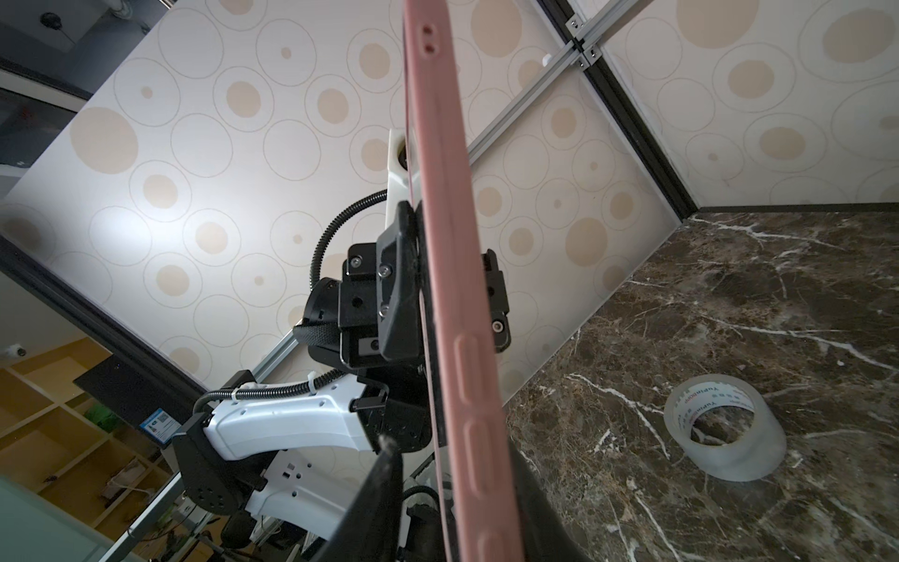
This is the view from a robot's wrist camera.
<question>Turned upside down, would this picture show the tape roll on the gripper's left?</question>
<answer>Yes.</answer>
<question>If the tape roll were nudged toward the picture's centre line, which way would it travel, right or left?</question>
<answer>Left.</answer>
